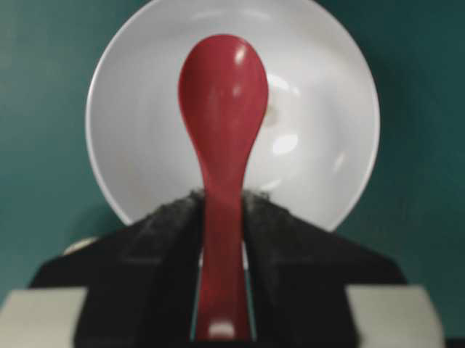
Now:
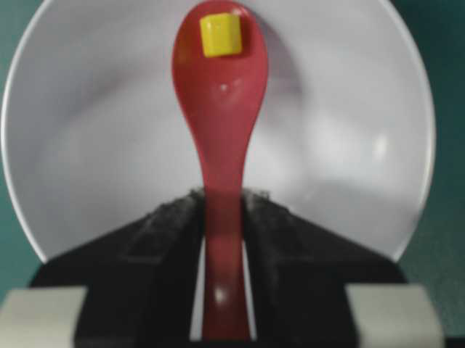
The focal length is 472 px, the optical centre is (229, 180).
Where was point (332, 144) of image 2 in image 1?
[307, 155]
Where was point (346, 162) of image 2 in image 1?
[315, 169]
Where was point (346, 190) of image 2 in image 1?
[312, 188]
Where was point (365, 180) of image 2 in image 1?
[327, 181]
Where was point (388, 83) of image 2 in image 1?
[352, 117]
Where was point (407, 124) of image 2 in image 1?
[360, 145]
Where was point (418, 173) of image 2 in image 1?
[362, 177]
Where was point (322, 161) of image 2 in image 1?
[298, 166]
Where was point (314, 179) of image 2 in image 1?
[290, 178]
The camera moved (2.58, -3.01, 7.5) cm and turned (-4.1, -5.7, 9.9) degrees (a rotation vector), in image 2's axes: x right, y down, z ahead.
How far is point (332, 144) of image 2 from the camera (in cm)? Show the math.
Match in image 1: (307, 155)
Lens distortion: small
With the camera's turn undone = (307, 155) rotated by (4.1, 5.7, -9.9) degrees = (348, 103)
Disparity in y = 103 − 144 = -41 px
Pixels from centre = 103 − 180 = -77 px
Depth = (focal length × move down − pixels from centre × move ahead) / disparity = (472 × (-3.01) − (-77) × 7.5) / (-41) = (-1420.72 − (-577.5)) / (-41) = -843.22 / (-41) = 20.6 cm
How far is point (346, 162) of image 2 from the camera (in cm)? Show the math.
Match in image 1: (315, 169)
Lens distortion: small
With the camera's turn undone = (315, 169) rotated by (4.1, 5.7, -9.9) degrees = (359, 115)
Disparity in y = 115 − 162 = -47 px
Pixels from centre = 115 − 180 = -65 px
Depth = (focal length × move down − pixels from centre × move ahead) / disparity = (472 × (-3.01) − (-65) × 7.5) / (-47) = (-1420.72 − (-487.5)) / (-47) = -933.22 / (-47) = 19.9 cm
